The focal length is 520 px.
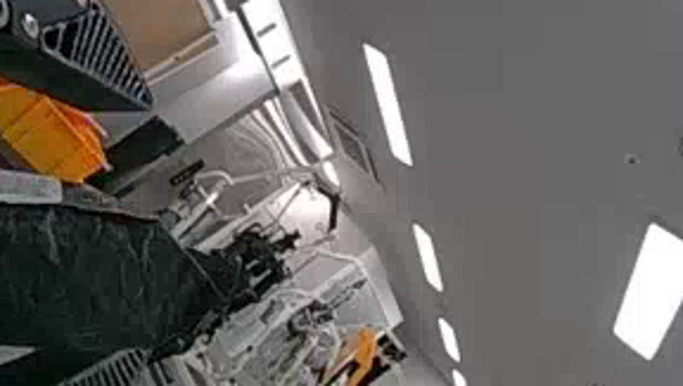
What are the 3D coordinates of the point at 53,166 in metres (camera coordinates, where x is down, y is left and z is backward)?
(-0.073, 0.805, -1.415)

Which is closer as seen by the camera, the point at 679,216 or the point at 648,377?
the point at 679,216

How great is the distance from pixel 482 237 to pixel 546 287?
0.698m

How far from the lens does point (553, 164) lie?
117.83 inches

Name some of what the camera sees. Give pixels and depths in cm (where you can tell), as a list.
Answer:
- orange container [43, 131]: 135.0 cm
- black packet [55, 273]

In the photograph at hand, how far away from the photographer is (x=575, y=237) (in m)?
3.250

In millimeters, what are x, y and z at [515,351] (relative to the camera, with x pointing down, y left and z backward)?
(1692, -1848, -5428)

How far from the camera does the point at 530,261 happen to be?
13.027 ft

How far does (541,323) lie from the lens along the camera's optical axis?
4440 millimetres

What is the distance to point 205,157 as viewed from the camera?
212.26 inches

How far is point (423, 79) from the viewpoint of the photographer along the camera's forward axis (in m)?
3.750

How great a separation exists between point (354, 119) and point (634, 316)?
326.0cm

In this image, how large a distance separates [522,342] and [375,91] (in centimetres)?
286.8

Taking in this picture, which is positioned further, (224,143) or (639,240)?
(224,143)

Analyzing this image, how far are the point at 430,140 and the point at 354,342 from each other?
9.968 feet

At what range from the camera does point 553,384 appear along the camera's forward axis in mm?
5078

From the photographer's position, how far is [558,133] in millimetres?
2792
